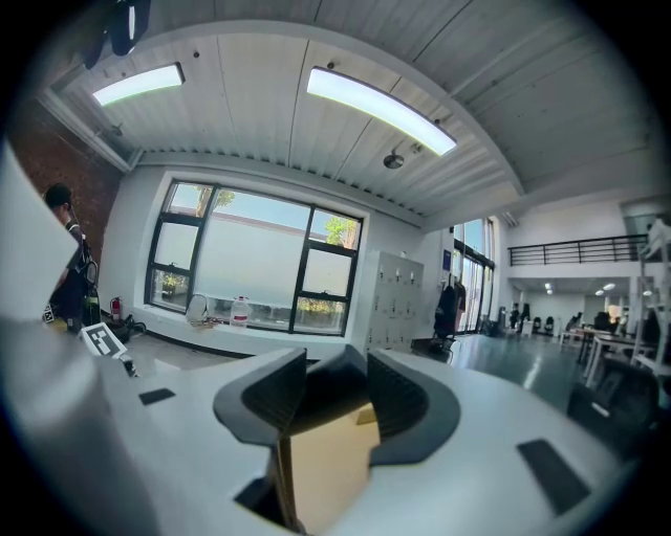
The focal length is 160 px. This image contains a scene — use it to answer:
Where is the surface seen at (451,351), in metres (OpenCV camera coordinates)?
(2.249, 1.610, 2.521)

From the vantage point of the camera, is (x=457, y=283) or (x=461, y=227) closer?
(x=457, y=283)

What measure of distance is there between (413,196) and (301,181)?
1793 mm

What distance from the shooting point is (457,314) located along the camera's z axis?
8.161 feet

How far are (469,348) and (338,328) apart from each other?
9.955 ft

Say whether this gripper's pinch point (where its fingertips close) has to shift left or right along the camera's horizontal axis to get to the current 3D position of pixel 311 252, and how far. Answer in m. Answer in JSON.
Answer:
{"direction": "left", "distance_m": 0.421}

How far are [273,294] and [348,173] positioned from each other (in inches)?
85.42

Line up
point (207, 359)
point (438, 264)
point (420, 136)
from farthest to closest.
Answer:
point (438, 264), point (207, 359), point (420, 136)

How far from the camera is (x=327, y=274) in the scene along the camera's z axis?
2.672m

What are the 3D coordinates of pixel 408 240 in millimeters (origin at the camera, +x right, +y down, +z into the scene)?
(1372, -580, 2881)

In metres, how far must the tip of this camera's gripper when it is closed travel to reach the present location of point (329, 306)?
2.651

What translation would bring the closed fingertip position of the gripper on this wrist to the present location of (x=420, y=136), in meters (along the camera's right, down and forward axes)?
(0.657, -1.098, 0.819)

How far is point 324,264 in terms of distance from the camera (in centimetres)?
265.7

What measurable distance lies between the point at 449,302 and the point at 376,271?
1.543 meters

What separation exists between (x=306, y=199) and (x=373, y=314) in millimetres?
2045

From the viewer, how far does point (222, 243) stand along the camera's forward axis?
212.2cm

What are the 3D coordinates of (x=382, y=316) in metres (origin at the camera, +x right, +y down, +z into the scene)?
(0.618, 0.649, 2.099)

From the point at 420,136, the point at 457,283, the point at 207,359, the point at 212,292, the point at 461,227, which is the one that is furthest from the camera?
the point at 461,227

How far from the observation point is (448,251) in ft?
10.766

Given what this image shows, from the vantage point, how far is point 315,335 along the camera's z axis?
8.276ft

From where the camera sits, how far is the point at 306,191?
2.242 m

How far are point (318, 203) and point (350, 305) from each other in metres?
1.831

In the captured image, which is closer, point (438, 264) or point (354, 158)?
point (354, 158)

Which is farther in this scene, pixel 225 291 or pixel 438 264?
pixel 438 264

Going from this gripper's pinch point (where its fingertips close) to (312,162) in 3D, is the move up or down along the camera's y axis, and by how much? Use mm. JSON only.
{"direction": "up", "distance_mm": 1556}

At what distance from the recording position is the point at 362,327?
7.078 ft

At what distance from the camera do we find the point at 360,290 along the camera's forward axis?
96.53 inches
